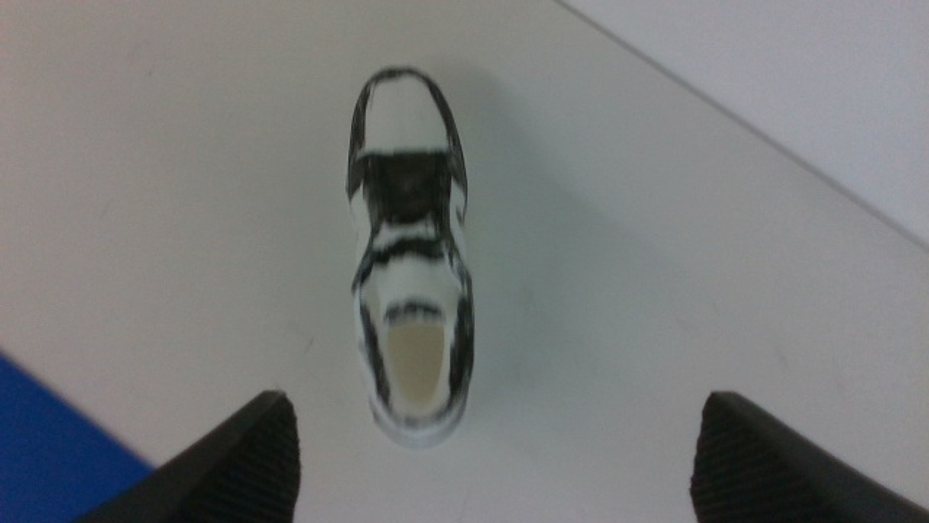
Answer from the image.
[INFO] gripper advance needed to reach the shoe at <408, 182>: 15.7cm.
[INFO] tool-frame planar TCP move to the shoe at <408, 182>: 3.0cm to the left, then 0.9cm up.
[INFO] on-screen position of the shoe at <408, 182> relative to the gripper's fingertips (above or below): Above.
